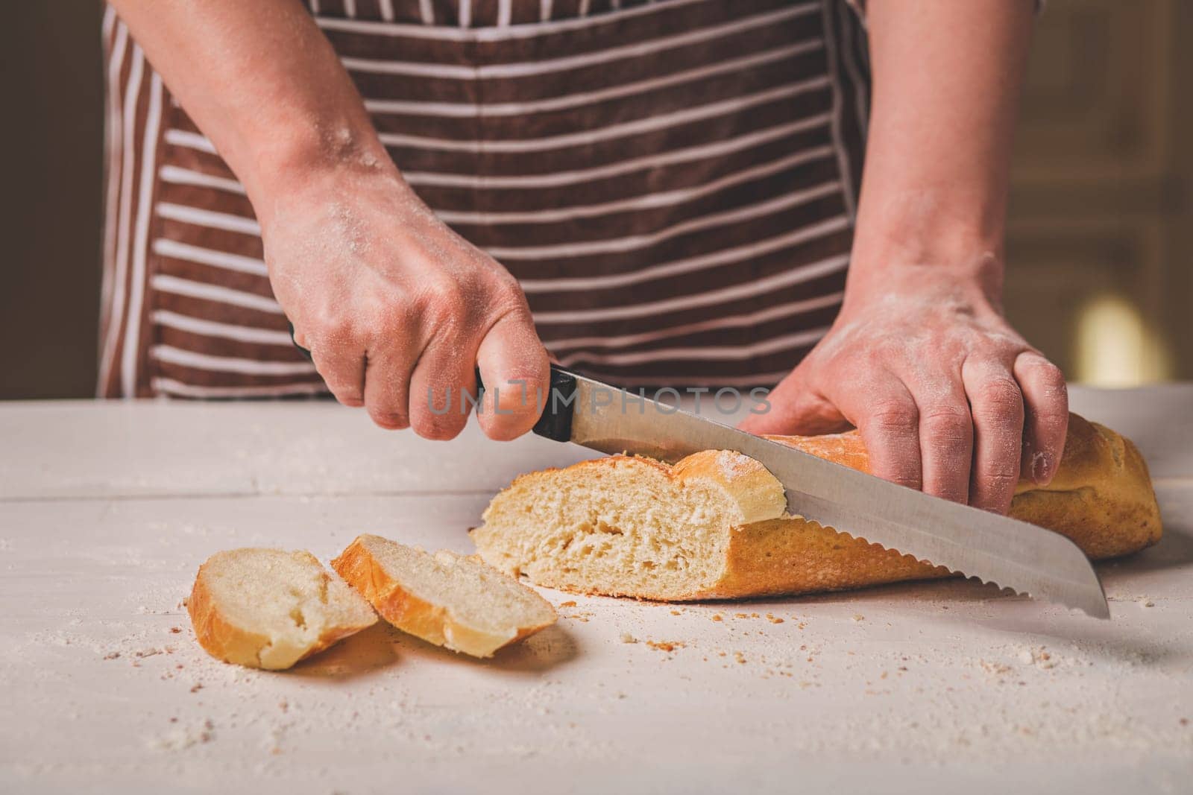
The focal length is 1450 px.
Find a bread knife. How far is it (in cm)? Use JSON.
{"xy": [828, 494], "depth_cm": 56.2}
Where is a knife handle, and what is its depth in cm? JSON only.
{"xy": [552, 407], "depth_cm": 58.6}
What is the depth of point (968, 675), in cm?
51.1
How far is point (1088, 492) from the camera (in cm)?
61.0
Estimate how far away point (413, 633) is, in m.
0.522
